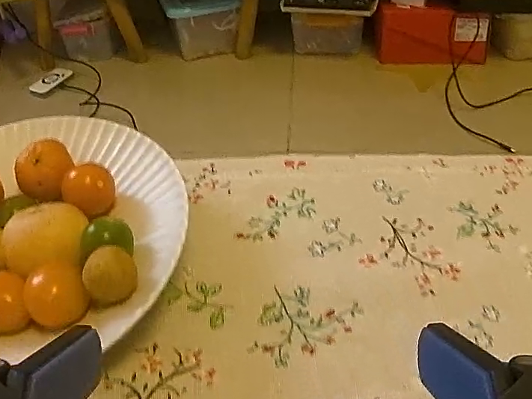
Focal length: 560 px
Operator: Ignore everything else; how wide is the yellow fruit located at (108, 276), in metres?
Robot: Roughly 0.025 m.
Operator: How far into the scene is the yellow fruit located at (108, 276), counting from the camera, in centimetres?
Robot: Roughly 24.4 cm.
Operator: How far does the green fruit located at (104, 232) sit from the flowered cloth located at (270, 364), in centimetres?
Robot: Roughly 10.3 cm.
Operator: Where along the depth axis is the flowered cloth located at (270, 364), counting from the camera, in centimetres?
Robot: Roughly 25.2 cm.
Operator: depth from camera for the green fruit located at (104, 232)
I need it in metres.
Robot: Roughly 0.269 m.
